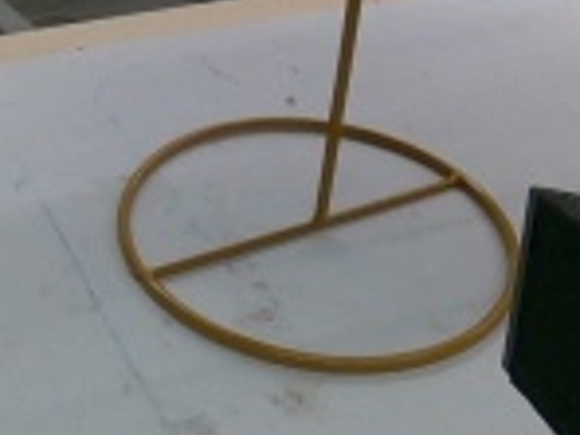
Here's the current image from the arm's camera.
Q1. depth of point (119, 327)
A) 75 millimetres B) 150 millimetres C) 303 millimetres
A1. C

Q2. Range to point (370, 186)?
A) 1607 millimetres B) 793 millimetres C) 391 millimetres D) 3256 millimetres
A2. C

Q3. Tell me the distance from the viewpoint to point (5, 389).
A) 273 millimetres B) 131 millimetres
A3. A

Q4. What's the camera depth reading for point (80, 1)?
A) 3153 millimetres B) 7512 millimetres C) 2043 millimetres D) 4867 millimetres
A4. C

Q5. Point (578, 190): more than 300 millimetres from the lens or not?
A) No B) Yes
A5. B

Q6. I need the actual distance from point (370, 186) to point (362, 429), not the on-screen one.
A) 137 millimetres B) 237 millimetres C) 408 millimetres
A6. A

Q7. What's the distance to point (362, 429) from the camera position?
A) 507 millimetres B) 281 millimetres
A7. B

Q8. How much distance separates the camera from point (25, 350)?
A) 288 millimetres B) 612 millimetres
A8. A

